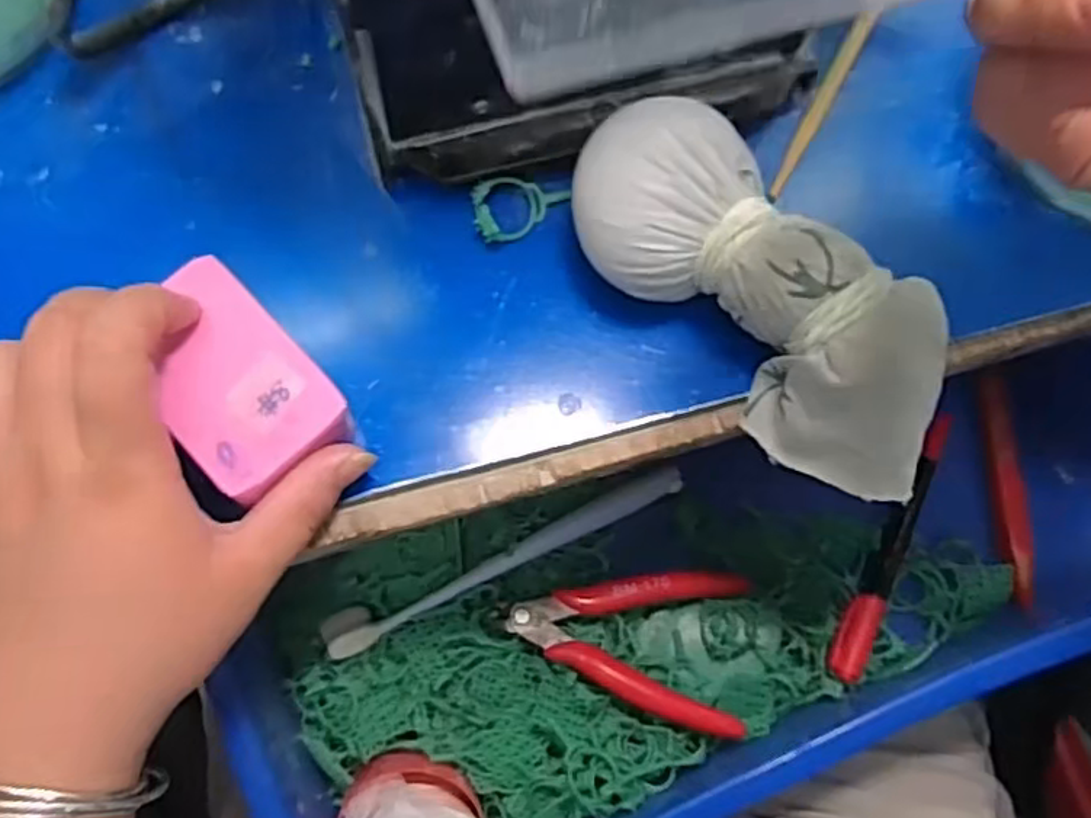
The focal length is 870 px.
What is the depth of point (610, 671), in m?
0.394
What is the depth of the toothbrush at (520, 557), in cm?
40.8
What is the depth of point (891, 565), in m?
0.410
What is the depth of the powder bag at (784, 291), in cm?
27.1
